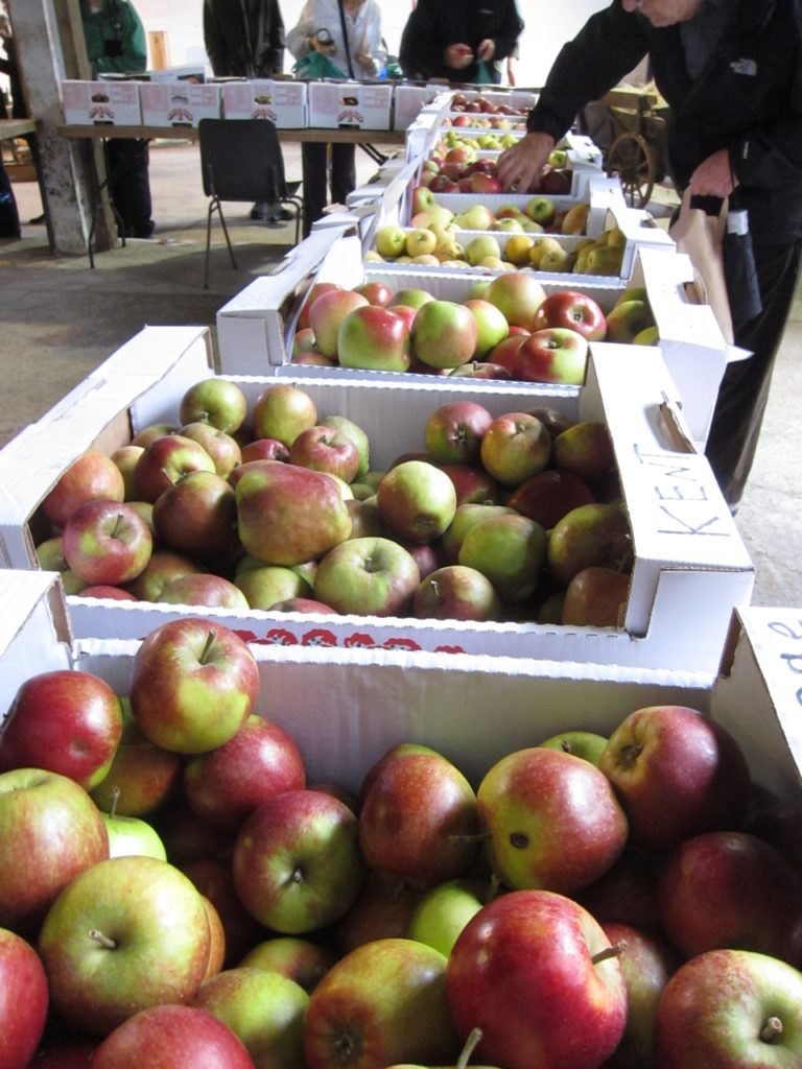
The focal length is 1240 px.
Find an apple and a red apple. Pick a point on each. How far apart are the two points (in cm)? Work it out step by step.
Apple: pixel (124, 941), depth ≈ 54.4 cm
Red apple: pixel (550, 820), depth ≈ 57.4 cm
Offset in the image plane ≈ 19.6 cm
Depth offset = 57.4 - 54.4 = 3.0 cm
Total distance = √(offset in the image plane² + depth offset²) = √(19.6² + 3.0²) = 19.8 cm
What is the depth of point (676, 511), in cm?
66.7
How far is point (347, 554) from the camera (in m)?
0.757
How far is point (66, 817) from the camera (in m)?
0.563
